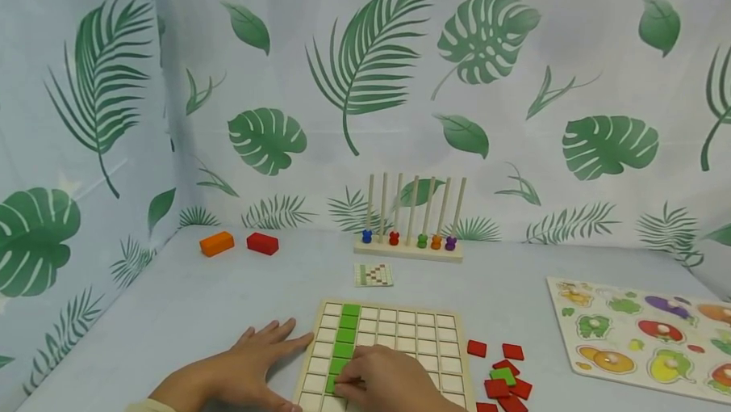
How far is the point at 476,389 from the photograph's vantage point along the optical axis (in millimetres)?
493

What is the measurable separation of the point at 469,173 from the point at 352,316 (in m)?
0.35

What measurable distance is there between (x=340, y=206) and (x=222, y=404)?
461mm

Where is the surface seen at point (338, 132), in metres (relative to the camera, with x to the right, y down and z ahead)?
(-0.050, -0.145, 0.706)

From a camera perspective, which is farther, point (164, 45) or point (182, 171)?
point (182, 171)

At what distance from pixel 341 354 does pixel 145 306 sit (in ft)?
1.11

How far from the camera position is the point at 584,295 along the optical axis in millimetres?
678

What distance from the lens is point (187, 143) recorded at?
73.2 cm

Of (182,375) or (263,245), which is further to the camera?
(263,245)

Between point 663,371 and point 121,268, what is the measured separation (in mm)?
812

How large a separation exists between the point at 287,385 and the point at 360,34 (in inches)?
22.49

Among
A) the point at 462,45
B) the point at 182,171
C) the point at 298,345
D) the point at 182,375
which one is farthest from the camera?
the point at 182,171

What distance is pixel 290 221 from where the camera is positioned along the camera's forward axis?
823 millimetres

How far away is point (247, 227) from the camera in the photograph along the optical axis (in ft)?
2.74

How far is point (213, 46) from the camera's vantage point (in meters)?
0.62

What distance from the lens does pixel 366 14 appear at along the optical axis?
1.968 feet

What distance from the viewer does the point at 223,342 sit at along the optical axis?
0.55 meters

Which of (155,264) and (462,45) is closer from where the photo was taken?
(462,45)

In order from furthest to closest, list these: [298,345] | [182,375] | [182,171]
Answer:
[182,171], [298,345], [182,375]

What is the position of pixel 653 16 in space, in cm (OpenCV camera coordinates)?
(37.9, -27.7, 56.7)

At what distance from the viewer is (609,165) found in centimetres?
72.0

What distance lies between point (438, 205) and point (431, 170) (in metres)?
0.07

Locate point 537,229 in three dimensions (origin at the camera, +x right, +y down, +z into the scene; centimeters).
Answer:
(34.2, 5.2, 80.9)
